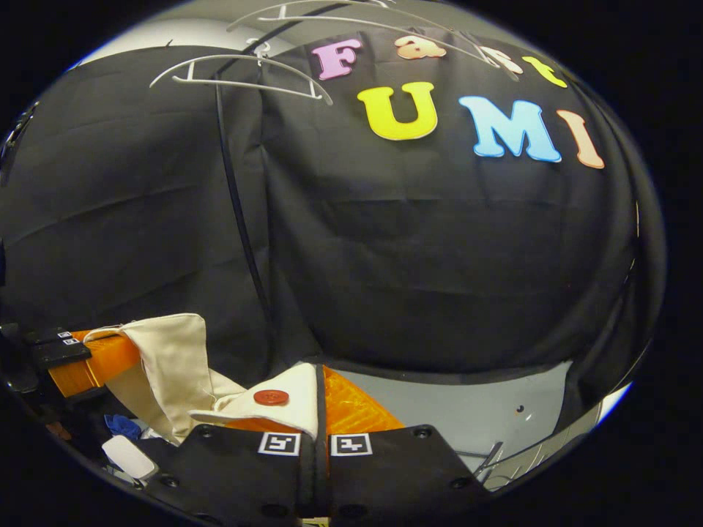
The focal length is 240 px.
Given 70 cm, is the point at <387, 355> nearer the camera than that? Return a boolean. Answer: false
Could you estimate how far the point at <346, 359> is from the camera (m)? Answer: It's roughly 1.034 m from the lens.
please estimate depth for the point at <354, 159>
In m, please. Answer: About 0.786 m from the camera.
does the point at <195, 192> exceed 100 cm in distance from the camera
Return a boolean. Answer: false
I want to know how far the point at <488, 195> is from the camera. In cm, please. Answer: Depth: 66.2 cm.
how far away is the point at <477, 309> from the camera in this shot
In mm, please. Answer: About 769 mm.
